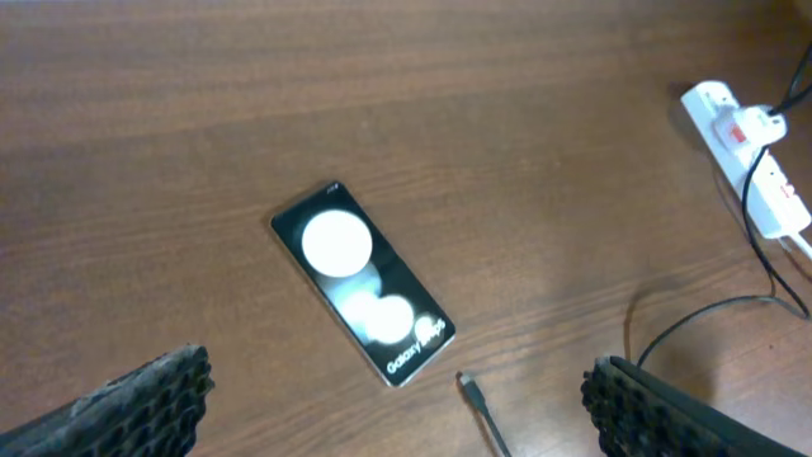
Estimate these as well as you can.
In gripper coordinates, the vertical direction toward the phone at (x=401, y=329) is down.
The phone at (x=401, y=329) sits 9.2 in from the gripper's fingertips.
